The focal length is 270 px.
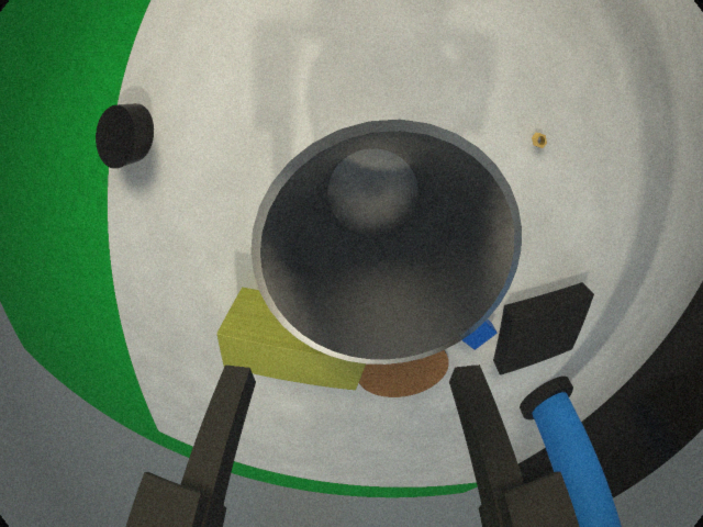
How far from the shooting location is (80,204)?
0.892 m

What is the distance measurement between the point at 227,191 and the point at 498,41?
20.3 centimetres

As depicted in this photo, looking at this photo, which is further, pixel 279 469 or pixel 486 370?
pixel 279 469

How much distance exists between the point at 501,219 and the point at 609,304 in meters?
0.302

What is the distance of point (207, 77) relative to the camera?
12.3 centimetres

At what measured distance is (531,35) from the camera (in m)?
0.102

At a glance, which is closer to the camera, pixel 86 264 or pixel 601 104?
pixel 601 104

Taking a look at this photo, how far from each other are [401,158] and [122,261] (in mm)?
256

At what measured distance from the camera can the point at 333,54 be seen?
12.1cm

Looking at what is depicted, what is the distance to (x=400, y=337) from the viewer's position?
10.9 centimetres

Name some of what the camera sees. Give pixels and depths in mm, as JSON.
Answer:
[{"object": "box", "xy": [540, 327], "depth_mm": 195}, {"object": "nut", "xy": [542, 139], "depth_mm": 138}, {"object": "block", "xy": [278, 348], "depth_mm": 158}, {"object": "cylinder", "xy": [124, 134], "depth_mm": 117}, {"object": "cup", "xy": [387, 242], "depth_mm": 165}, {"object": "coaster", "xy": [404, 376], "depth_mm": 248}]

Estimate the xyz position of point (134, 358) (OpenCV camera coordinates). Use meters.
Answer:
(-0.293, 0.128, 0.264)

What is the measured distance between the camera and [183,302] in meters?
0.210

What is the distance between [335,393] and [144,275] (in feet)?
0.754

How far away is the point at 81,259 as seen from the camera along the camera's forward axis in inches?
41.77

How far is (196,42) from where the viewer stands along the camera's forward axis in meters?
0.109

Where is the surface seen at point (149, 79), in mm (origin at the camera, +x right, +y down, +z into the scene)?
(-139, -127, 117)

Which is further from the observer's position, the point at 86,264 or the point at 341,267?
the point at 86,264
